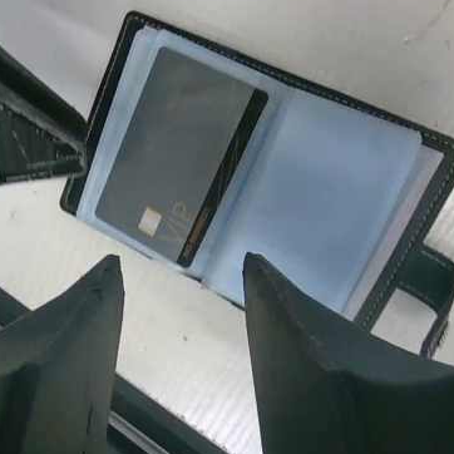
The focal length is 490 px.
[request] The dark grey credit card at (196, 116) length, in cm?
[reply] 8.4
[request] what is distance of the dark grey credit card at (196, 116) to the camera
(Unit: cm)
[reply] 21.0
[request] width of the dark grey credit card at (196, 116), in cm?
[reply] 5.3
